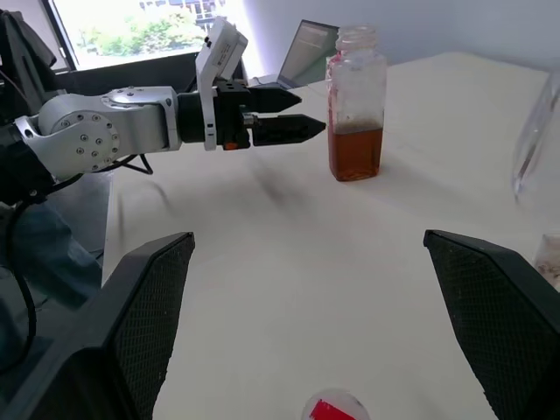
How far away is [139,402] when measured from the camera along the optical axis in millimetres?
64

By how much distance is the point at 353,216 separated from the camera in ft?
1.166

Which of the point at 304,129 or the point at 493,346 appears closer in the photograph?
the point at 493,346

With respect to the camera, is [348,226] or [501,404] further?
[348,226]

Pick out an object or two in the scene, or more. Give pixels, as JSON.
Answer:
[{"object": "red-and-white cap", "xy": [335, 409]}]

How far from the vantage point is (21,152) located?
11.08 inches

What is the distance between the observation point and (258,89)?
0.358 m

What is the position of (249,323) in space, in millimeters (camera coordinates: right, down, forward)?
(-18, 86, 261)

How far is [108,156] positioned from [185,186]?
0.445 feet

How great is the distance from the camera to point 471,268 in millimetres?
79

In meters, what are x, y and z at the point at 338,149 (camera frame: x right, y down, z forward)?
(0.068, -0.065, 0.369)

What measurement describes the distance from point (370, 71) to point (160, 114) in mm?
203

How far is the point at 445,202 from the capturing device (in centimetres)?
35.2

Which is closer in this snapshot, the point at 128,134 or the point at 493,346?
the point at 493,346

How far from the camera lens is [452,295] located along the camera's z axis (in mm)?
87

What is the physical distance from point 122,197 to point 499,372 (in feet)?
1.441

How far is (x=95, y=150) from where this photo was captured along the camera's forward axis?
302 millimetres

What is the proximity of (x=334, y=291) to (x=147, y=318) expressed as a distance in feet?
0.737
